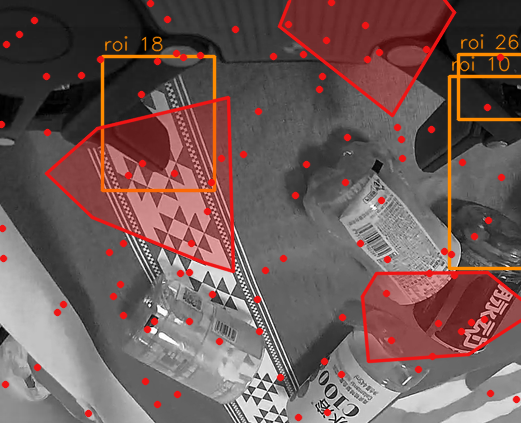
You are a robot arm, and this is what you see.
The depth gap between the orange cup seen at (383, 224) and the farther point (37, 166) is 3.7 centimeters.
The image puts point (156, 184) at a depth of 23.0 centimeters.
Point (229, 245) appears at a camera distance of 24.8 centimeters.
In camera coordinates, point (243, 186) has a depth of 23.3 centimeters.
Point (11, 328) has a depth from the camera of 19.2 centimeters.
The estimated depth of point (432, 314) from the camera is 22.6 centimeters.
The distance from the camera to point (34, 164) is 21.7 centimeters.
